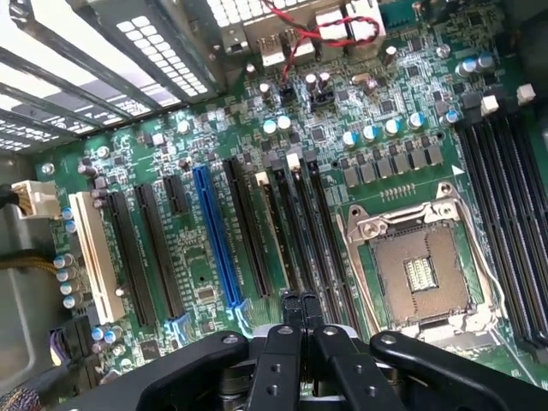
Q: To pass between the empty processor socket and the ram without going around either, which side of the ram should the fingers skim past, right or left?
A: right
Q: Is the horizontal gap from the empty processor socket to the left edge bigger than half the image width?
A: yes
